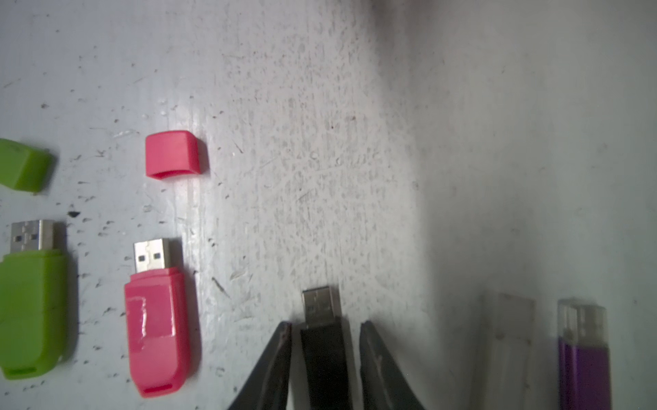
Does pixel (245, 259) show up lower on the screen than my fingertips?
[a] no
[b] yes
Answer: a
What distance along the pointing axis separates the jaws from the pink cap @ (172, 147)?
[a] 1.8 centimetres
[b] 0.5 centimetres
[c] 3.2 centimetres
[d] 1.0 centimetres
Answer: c
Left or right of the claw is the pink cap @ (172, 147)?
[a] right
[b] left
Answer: b
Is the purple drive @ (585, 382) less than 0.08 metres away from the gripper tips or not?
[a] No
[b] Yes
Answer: a
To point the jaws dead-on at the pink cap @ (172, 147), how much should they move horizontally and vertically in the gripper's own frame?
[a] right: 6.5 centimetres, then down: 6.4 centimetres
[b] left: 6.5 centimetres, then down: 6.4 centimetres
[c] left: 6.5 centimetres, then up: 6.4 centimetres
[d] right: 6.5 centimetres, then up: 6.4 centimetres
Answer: c
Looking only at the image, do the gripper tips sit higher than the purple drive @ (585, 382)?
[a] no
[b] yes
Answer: b
